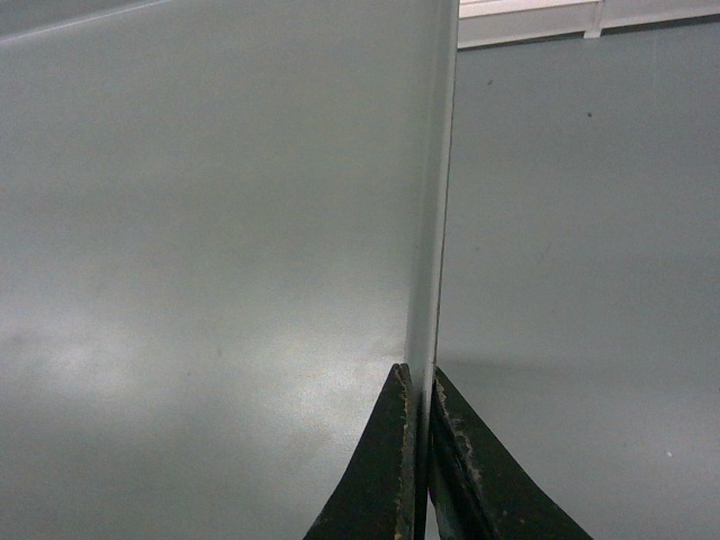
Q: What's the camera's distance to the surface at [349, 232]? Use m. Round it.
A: around 0.13 meters
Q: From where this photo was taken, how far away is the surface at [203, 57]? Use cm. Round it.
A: around 18 centimeters
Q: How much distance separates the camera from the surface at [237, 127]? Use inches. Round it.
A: around 6 inches
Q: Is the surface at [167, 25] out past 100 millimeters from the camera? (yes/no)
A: yes
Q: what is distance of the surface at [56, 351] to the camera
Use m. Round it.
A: around 0.15 meters
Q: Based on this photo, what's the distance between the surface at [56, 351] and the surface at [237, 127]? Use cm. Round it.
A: around 10 centimeters
